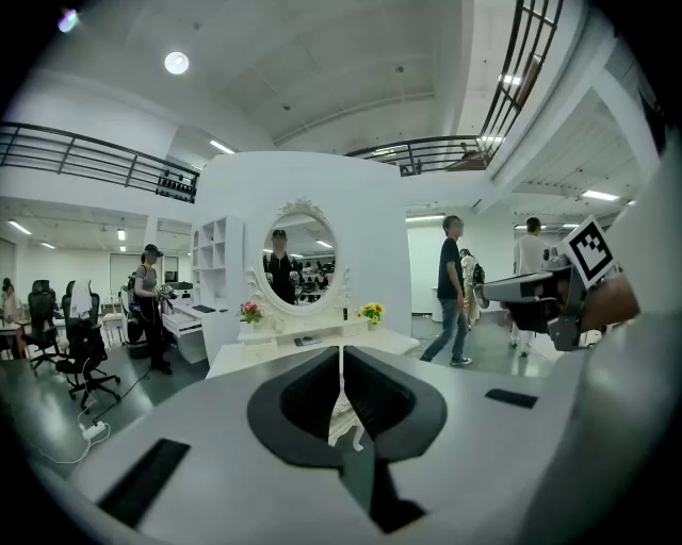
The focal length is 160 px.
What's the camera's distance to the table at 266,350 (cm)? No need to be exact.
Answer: The depth is 70 cm.
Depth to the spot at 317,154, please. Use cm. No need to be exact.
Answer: Its depth is about 150 cm.
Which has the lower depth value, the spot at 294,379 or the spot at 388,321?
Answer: The spot at 294,379, it seems.
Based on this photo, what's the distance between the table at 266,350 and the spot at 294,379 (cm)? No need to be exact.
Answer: My estimate is 80 cm.
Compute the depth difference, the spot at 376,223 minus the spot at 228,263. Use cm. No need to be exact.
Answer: About -50 cm.
